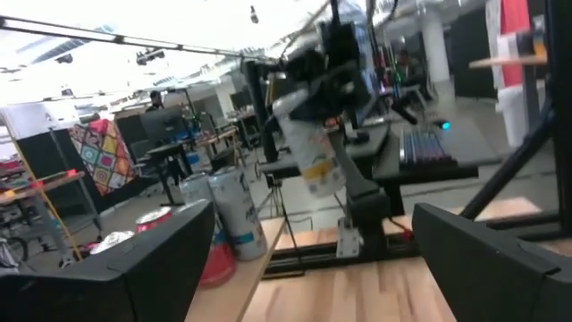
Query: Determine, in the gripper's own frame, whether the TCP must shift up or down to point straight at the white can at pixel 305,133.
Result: The gripper should go down.
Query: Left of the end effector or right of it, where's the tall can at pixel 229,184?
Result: That's left.
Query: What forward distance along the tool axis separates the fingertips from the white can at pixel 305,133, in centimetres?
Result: It's 29.2 centimetres.
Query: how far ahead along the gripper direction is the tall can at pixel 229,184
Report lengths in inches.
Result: Around 12.2 inches forward.
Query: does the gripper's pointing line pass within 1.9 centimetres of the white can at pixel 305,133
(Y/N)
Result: N
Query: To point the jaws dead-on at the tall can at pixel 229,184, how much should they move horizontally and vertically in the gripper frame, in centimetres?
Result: It's 10.3 centimetres left and 12.7 centimetres down.
